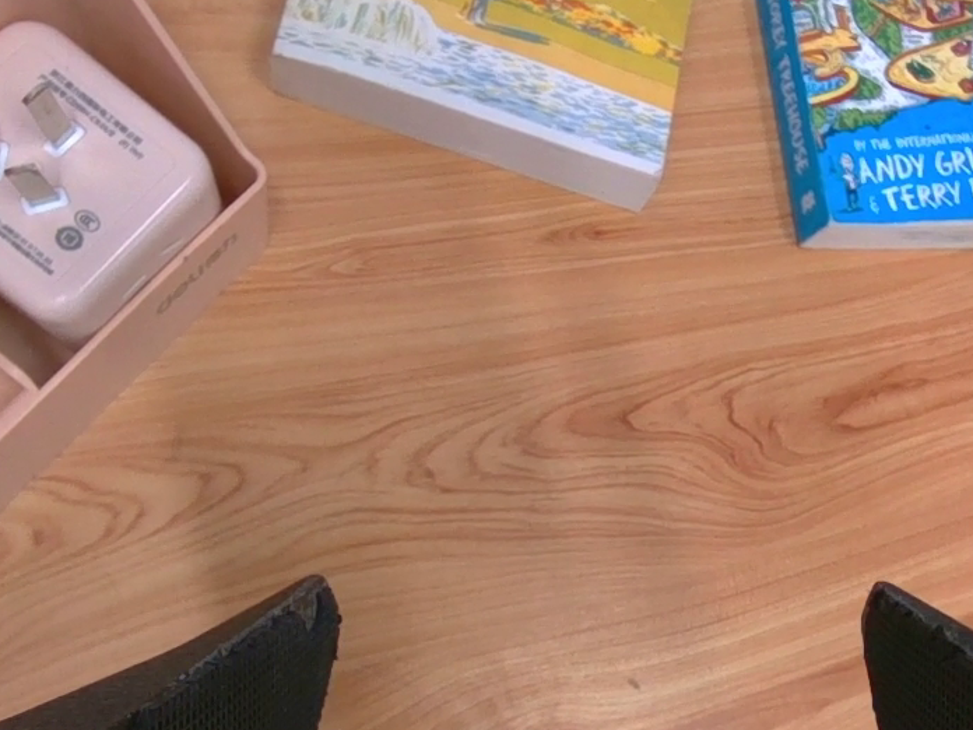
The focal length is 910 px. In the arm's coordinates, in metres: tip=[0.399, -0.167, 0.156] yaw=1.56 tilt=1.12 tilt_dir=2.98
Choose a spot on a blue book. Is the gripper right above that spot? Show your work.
Blue book: pixel (933, 106)
Where the gripper would land: (459, 645)
Error right in the picture ≈ 0.170 m
Error up in the picture ≈ 0.209 m
Picture right, in the arm's axes = (cos(yaw), sin(yaw)) = (cos(1.56), sin(1.56)) = (0.011, 1.000)
Picture up, in the arm's axes = (-sin(yaw), cos(yaw)) = (-1.000, 0.011)
Move = error right × picture right + error up × picture up = 0.170 × (0.011, 1.000) + 0.209 × (-1.000, 0.011) = (-0.207, 0.172) m
New position = tip + move = (0.399, -0.167) + (-0.207, 0.172) = (0.192, 0.005) m
Length of the move = √((-0.207)² + 0.172²) = 0.269 m
Lined up (within 0.02 m)? 0.269 ≥ 0.02, so no
